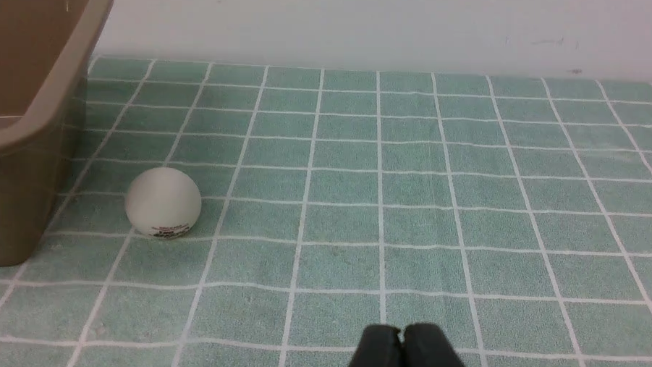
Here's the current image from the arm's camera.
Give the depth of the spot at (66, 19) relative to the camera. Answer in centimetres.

46.8 centimetres

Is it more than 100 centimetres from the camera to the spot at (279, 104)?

No

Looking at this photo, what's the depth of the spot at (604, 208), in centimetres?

39.5 centimetres

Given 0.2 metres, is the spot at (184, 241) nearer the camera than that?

No

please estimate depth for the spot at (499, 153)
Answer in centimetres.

45.1 centimetres

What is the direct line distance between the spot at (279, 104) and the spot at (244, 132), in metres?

0.050 metres

